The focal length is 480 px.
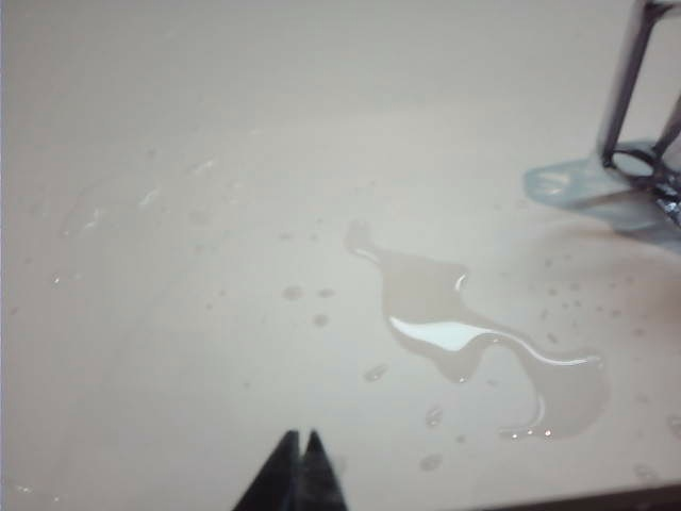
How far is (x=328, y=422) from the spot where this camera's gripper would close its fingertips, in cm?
7.8

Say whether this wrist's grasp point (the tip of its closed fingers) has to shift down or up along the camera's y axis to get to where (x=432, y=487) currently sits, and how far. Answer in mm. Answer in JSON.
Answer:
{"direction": "down", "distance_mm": 35}

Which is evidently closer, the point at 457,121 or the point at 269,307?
the point at 269,307

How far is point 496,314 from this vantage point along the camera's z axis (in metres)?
0.19

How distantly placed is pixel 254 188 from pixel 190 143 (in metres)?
0.06

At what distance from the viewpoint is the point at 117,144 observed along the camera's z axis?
0.944ft

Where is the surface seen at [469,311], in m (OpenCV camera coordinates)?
(0.049, 0.022, 0.196)

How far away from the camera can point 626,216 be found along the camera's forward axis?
22.4 cm

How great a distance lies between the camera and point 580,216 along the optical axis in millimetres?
226

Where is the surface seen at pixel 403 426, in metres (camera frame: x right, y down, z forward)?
(0.019, 0.058, 0.167)

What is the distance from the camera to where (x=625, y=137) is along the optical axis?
0.859 feet

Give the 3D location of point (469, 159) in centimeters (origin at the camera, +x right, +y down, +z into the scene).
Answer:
(6.4, -5.2, 25.9)

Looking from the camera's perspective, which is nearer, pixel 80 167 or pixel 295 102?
pixel 80 167

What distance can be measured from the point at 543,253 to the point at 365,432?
11.1cm

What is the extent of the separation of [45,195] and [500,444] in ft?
0.83

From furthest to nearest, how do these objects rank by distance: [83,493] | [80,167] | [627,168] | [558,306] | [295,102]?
[295,102]
[80,167]
[627,168]
[558,306]
[83,493]

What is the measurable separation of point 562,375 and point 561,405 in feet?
0.04

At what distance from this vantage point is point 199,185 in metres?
0.26

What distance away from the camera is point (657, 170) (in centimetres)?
21.7

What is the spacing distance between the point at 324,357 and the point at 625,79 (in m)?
0.16

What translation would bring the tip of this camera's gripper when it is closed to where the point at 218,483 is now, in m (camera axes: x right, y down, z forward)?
(-0.034, 0.036, 0.064)

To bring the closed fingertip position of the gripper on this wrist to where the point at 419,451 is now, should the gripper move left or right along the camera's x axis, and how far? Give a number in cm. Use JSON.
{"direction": "right", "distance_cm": 3.3}

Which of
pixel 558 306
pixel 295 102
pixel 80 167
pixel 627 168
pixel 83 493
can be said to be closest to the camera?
pixel 83 493

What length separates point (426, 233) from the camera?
22.5 centimetres

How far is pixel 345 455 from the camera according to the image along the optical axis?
162 mm

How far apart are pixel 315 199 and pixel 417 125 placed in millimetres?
82

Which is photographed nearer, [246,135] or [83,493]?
[83,493]
